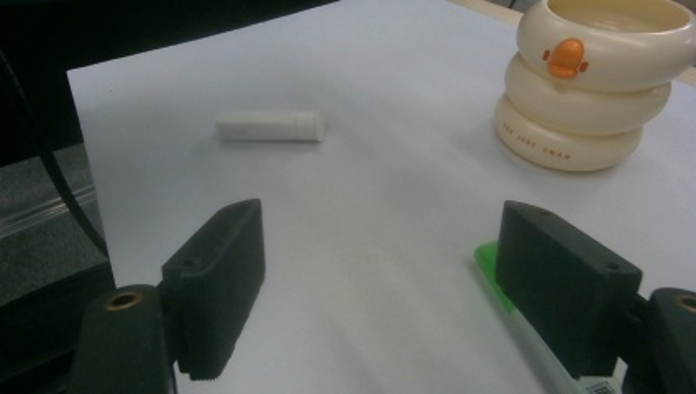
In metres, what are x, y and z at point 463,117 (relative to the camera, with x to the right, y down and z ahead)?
(0.104, -0.071, 0.319)

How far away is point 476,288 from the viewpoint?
0.667 feet

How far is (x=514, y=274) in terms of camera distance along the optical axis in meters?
0.09

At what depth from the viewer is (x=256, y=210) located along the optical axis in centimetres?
9.5

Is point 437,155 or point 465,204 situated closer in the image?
point 465,204

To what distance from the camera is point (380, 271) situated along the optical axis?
0.703 ft

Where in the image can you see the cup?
[585, 91]

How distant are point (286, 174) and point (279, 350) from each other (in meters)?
0.14

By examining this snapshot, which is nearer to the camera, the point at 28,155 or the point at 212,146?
the point at 212,146

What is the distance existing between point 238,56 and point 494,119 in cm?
30.0

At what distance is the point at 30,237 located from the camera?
109.2 cm

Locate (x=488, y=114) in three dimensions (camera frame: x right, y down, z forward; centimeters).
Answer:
(12.7, -7.5, 32.2)

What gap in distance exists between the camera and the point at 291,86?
1.215 ft

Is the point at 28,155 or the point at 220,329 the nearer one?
the point at 220,329

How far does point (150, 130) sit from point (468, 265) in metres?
0.30

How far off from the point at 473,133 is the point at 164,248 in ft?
0.83

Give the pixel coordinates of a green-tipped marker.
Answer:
(514,309)

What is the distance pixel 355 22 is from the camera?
0.48 meters

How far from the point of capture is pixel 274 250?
0.23 m
